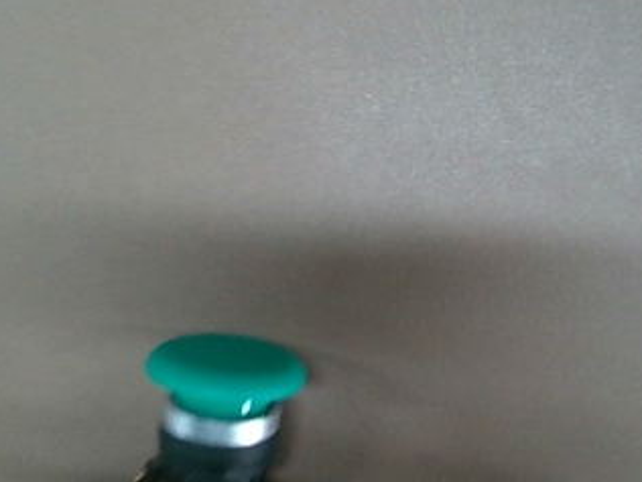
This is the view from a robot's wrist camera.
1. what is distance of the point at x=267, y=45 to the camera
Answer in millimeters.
Depth: 207 mm.
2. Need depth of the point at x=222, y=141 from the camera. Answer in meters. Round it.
It's 0.21 m away.
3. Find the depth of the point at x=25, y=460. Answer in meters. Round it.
Close to 0.22 m.
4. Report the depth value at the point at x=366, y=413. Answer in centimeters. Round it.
21 cm, roughly.
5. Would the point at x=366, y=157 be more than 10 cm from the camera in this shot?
yes
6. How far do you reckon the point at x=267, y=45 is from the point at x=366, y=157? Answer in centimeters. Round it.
Looks like 4 cm.
